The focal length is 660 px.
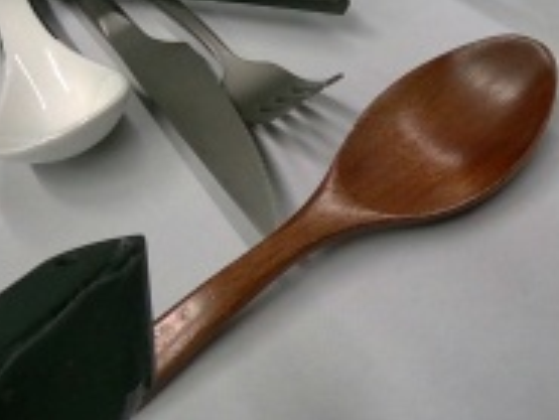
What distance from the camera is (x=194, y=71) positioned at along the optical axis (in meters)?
0.217

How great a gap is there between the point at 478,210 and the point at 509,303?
2.8 centimetres

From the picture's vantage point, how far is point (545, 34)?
0.637 ft

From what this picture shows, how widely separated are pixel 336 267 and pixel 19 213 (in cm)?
9.6

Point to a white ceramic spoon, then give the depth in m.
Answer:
[43,92], 0.213 m

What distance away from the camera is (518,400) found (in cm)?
12.8

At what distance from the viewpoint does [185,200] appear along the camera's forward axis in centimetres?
18.7

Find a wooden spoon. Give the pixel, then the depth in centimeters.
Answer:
(439,140), 16.2 centimeters

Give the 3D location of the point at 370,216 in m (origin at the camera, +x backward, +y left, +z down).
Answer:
(-0.159, -0.022, 0.001)

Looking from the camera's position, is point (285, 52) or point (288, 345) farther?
point (285, 52)

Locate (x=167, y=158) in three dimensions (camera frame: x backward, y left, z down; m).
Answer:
(-0.200, 0.031, -0.015)

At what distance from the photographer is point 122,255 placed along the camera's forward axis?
8.3 centimetres

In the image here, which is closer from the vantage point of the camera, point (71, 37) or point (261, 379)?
point (261, 379)

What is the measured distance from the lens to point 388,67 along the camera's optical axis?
0.202 metres

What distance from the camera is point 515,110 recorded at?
159mm

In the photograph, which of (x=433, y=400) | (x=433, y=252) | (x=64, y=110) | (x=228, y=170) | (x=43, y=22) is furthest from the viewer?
(x=43, y=22)

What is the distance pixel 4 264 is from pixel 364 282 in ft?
0.320

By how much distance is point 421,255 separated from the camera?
0.514 ft

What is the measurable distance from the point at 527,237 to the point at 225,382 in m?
0.078
